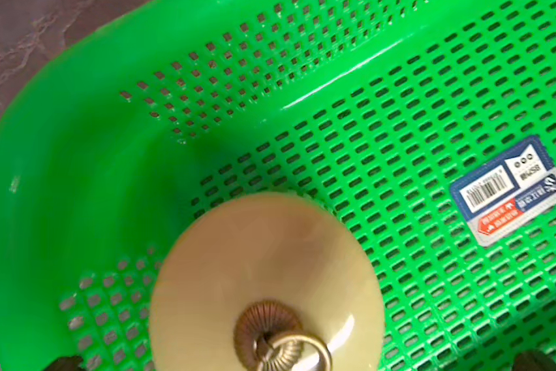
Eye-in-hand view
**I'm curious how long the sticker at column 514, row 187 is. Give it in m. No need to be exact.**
0.05

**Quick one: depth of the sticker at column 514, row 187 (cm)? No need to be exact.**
23

